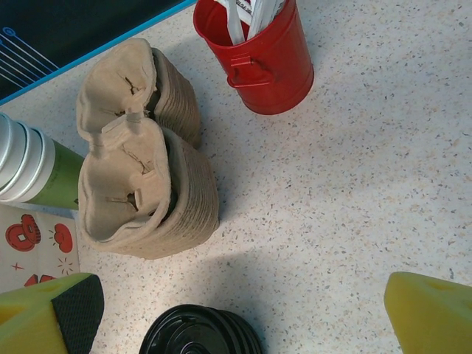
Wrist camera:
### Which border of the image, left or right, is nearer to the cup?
left

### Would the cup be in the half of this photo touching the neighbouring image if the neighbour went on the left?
yes

